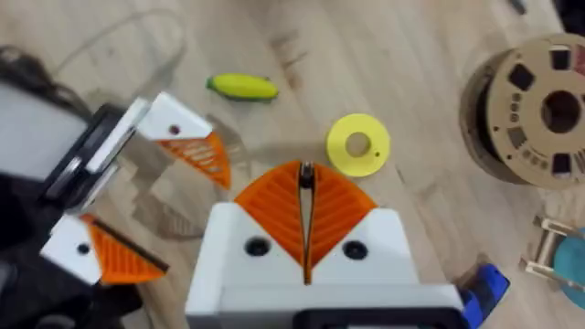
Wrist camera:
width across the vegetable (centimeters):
3.4
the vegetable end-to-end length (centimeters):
9.3
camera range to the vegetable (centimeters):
43.3
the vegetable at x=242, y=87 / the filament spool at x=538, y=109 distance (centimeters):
38.3
